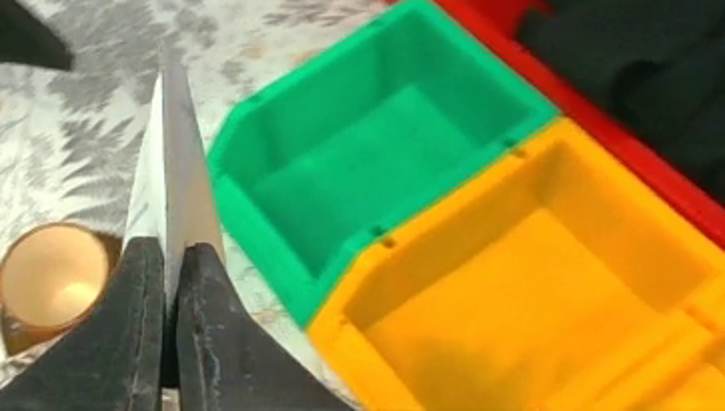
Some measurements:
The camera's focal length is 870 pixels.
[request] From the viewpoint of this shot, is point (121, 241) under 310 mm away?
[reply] no
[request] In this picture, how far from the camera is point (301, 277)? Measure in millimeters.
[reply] 491 mm
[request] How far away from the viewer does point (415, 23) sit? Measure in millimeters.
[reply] 547 mm
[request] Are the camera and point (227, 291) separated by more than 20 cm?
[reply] no
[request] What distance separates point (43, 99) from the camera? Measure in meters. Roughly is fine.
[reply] 0.61 m
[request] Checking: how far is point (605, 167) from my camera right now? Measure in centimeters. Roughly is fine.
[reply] 48 cm
